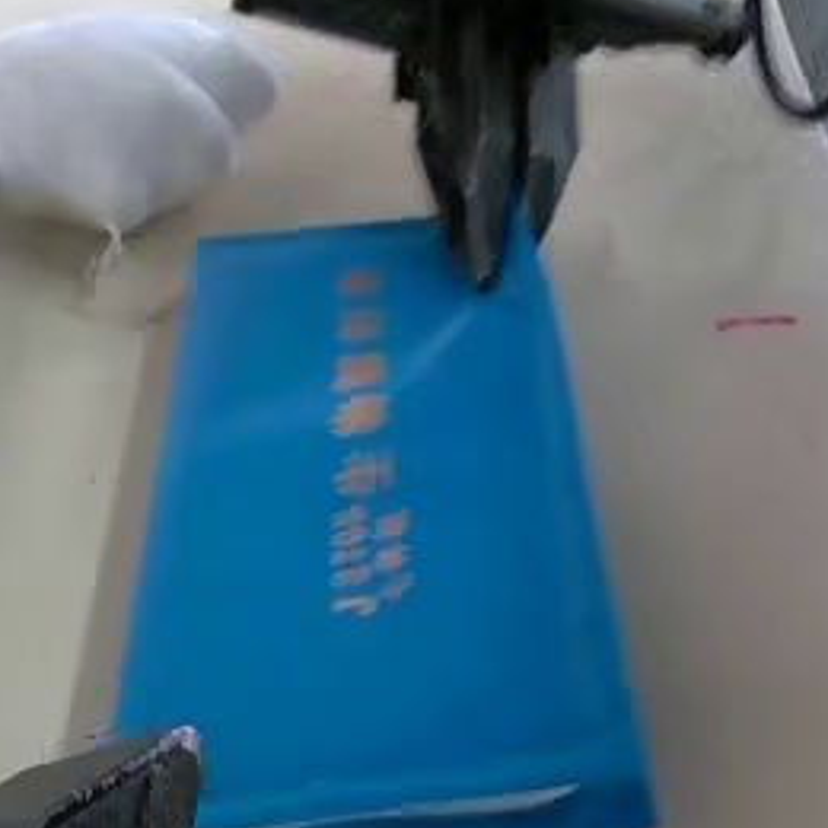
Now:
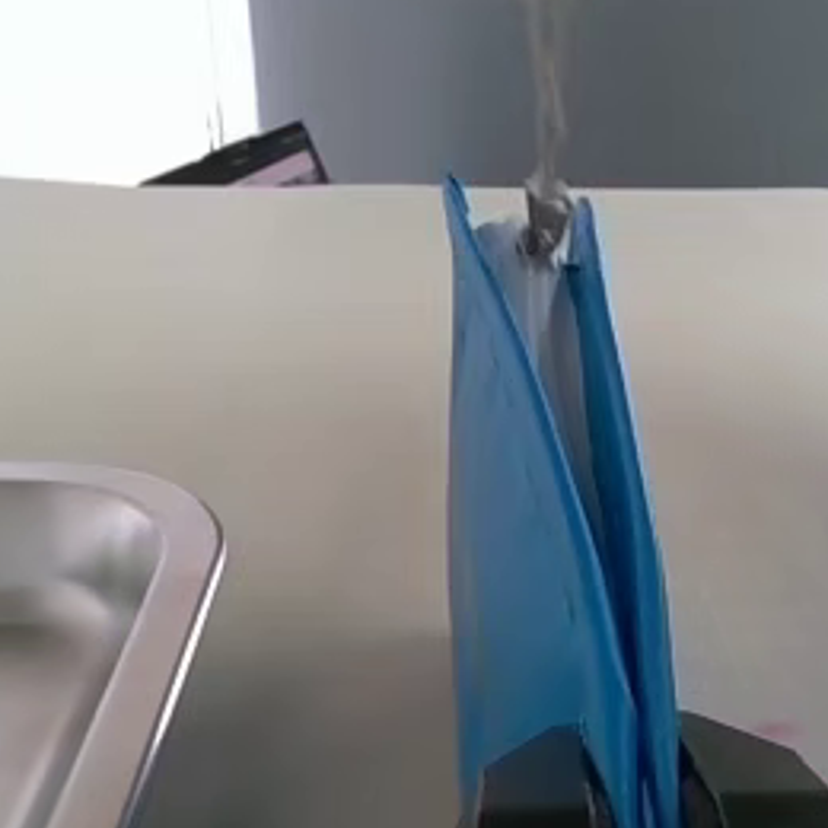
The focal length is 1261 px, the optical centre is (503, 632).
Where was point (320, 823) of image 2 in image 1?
[46, 380]
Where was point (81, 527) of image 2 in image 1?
out of view
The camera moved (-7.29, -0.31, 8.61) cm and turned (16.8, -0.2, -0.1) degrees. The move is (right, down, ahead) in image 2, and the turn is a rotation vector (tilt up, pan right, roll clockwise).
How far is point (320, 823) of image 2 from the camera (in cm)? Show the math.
Same point in image 1: (46, 380)
Lens distortion: small
Without the rotation = (46, 380) rotated by (-16.8, 0.2, 0.1) degrees = (58, 753)
Parallax in x = 58 − 320 = -262 px
Pixels from centre = 58 − 503 = -445 px
Depth = (focal length × move right − pixels from centre × move ahead) / parallax = (1261 × (-7.29) − (-445) × 8.61) / (-262) = (-9192.69 − (-3831.45)) / (-262) = -5361.24 / (-262) = 20.5 cm
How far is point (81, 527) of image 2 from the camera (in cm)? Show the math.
Same point in image 1: out of view, so can't triangulate
Estimated depth ≈ 25.7 cm
